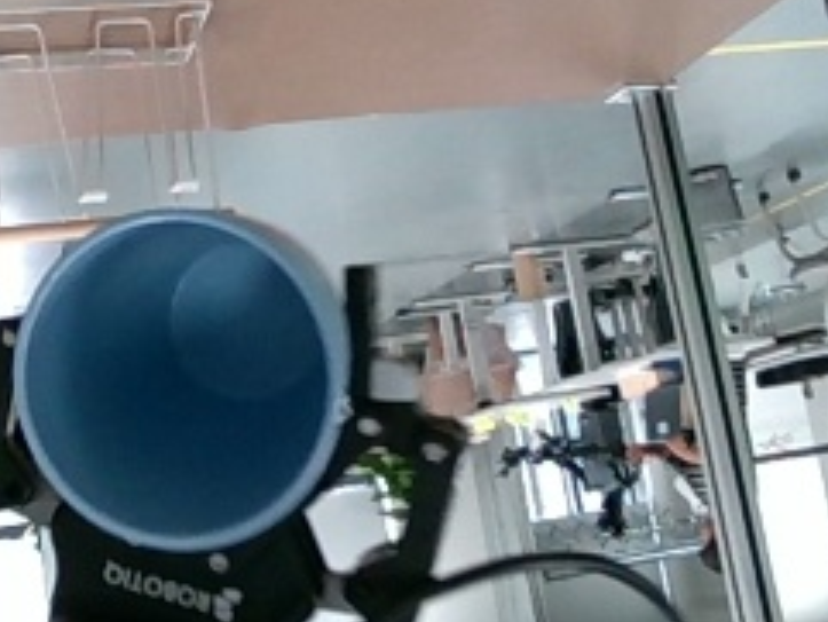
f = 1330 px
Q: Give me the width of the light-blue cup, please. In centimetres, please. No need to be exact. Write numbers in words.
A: Eight centimetres.
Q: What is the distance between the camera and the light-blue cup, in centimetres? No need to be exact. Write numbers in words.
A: Thirty-four centimetres.
